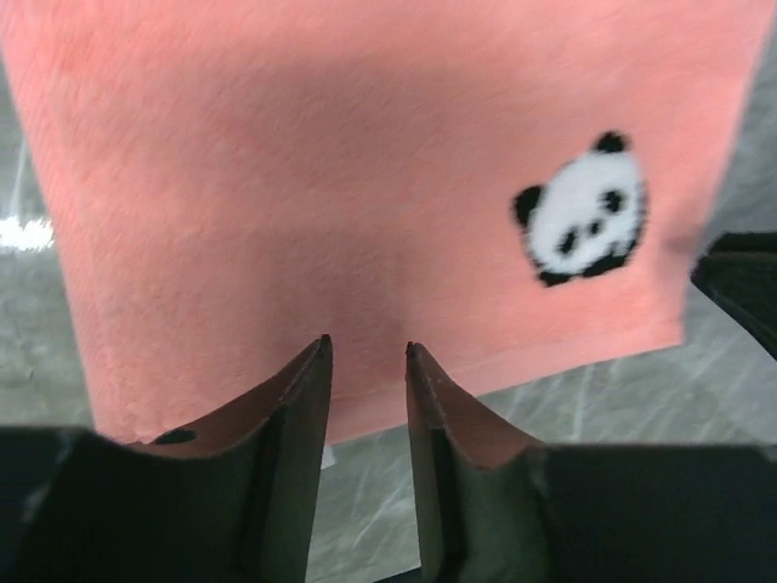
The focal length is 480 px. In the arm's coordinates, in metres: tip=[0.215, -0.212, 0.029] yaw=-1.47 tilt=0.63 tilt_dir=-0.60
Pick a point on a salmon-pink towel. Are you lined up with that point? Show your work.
Salmon-pink towel: pixel (478, 181)
Spot straight below the gripper: (347, 326)
Error right in the image ≈ 0.047 m
Error up in the image ≈ 0.047 m
Image right, in the arm's axes = (cos(yaw), sin(yaw)) = (cos(-1.47), sin(-1.47)) = (0.101, -0.995)
Image up, in the arm's axes = (-sin(yaw), cos(yaw)) = (0.995, 0.101)
Move = error right × image right + error up × image up = 0.047 × (0.101, -0.995) + 0.047 × (0.995, 0.101) = (0.052, -0.042) m
Target = tip + move = (0.215, -0.212) + (0.052, -0.042) = (0.267, -0.254) m
Length of the move = √(0.052² + (-0.042)²) = 0.067 m
Lined up (within 0.02 m)? 0.067 ≥ 0.02, so no
